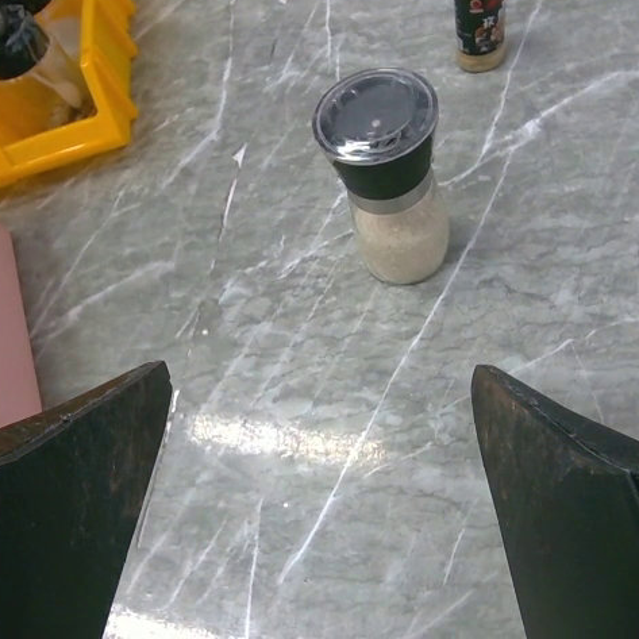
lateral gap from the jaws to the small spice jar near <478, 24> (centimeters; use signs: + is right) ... 10.8
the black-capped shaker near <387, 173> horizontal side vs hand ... right
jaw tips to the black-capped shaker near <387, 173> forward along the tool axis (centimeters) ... 13.5
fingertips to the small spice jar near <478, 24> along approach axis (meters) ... 0.331
